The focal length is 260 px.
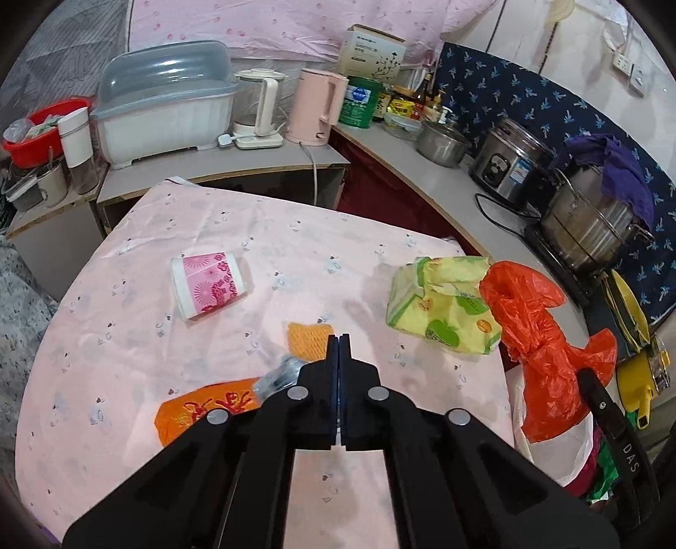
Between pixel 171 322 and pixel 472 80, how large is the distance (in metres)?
1.330

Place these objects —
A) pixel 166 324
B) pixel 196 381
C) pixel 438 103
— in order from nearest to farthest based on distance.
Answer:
pixel 196 381 → pixel 166 324 → pixel 438 103

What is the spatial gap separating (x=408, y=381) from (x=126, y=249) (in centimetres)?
45.9

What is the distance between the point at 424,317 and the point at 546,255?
0.481 m

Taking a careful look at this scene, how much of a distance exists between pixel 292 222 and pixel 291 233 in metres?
0.028

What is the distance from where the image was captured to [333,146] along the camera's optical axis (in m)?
0.837

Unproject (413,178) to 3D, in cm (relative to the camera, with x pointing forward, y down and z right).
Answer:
(61.8, -24.5, 19.3)

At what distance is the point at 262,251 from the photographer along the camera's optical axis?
37.6 centimetres

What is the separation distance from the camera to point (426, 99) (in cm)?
91.5

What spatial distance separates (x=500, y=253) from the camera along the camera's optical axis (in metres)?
0.496

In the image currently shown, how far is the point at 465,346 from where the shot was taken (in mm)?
307

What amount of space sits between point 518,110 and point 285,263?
3.509 feet

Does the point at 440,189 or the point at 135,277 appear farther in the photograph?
the point at 440,189

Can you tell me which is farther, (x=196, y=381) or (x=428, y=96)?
(x=428, y=96)

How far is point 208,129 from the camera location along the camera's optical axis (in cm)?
54.8

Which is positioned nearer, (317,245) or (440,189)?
(317,245)

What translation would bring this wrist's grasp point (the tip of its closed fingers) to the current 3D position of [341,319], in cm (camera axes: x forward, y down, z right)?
(20.0, 2.3, 0.3)

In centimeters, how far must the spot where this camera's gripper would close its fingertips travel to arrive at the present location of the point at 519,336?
12.4

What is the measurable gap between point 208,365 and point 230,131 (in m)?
0.680

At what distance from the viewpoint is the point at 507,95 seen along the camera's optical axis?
2.295 ft

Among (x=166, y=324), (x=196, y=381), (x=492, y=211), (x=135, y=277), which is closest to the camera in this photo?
(x=196, y=381)

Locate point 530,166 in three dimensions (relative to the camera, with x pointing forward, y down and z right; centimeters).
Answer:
(58.8, -33.2, 58.7)

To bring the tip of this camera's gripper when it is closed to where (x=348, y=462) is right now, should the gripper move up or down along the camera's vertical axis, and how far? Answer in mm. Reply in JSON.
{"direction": "down", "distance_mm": 157}

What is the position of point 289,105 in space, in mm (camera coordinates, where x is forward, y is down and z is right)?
(816, -632, -185)

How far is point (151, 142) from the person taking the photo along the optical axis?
47.3cm

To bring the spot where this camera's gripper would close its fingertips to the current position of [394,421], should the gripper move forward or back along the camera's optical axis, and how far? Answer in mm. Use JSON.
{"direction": "back", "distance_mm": 67}

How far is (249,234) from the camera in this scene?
393 millimetres
